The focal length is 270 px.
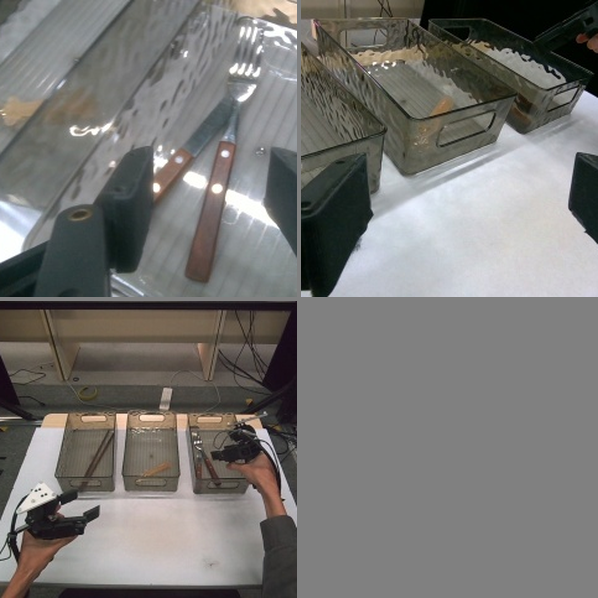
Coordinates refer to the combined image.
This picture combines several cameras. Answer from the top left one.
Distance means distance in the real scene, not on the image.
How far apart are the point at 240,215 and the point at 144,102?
12.2 centimetres

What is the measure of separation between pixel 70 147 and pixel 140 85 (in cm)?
8.2

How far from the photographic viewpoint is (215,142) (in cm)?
21.2

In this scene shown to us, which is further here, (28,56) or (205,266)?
(28,56)

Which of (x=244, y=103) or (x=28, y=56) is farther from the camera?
(x=28, y=56)

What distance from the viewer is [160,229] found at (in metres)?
0.195

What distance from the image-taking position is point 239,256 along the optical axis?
0.176 meters

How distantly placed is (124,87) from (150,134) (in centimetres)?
4.3

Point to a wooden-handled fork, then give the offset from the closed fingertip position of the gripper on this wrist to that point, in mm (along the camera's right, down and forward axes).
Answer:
(213, 204), offset (21, 33, 73)

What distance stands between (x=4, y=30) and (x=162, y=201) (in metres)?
0.232

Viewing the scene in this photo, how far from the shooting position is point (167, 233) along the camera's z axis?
7.61 inches

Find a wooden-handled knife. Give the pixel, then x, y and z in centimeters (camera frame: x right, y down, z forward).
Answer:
(175, 169), at (2.1, 1.5, 20.2)

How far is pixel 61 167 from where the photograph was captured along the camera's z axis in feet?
0.665

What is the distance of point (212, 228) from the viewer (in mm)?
177

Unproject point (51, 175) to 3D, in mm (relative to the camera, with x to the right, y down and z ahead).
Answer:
(-67, 19, 198)

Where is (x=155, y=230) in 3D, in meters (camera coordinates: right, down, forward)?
(0.005, 0.060, 0.196)

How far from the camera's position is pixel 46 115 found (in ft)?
0.554

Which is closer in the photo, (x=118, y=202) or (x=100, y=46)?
(x=118, y=202)

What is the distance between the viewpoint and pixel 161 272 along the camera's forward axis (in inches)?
7.25
